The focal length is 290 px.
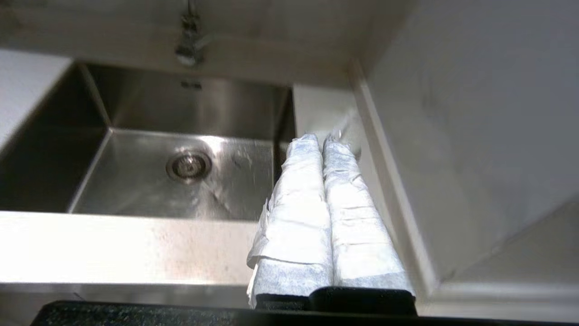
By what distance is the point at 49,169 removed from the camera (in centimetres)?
61.0

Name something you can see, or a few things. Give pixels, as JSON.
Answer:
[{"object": "side wall", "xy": [474, 112]}]
